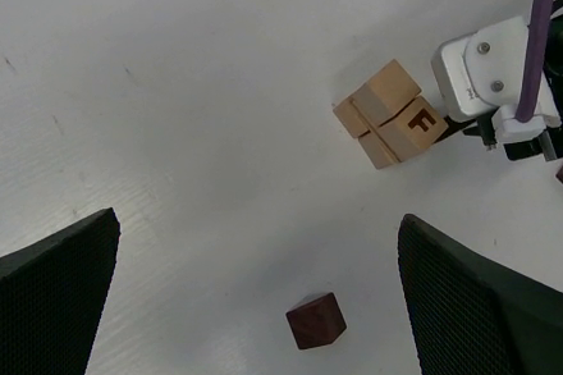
required jaw opening for the loose dark cube = 4 centimetres
distance the loose dark cube located at (x=315, y=319) to the wood block tower located at (x=389, y=114) = 16 centimetres
